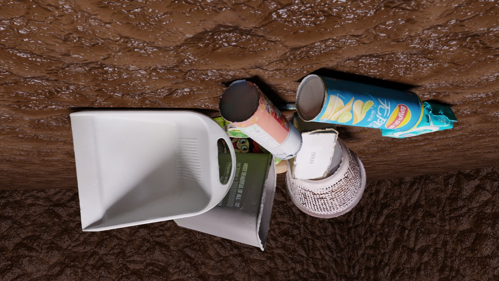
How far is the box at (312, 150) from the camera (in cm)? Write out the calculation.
Opposite edges: (295, 113), (296, 178)
True span across the line of sight ≈ 14.0 cm
Apparent span = sqrt((296 - 295)^2 + (178 - 113)^2) = 65 px
Focal length ≈ 360 px
Distance from the camera = focal length * true span / apparent span = 360 * 14.0 / 65 = 77.5 cm
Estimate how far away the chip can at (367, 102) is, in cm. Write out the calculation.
Opposite edges: (296, 95), (423, 110)
True span across the line of sight ≈ 20.2 cm
Apparent span = sqrt((423 - 296)^2 + (110 - 95)^2) = 128 px
Distance from the camera = focal length * true span / apparent span = 360 * 20.2 / 128 = 56.8 cm
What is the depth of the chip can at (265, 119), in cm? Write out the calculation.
Opposite edges: (224, 91), (300, 148)
True span across the line of sight ≈ 16.3 cm
Apparent span = sqrt((300 - 224)^2 + (148 - 91)^2) = 95 px
Distance from the camera = focal length * true span / apparent span = 360 * 16.3 / 95 = 61.8 cm
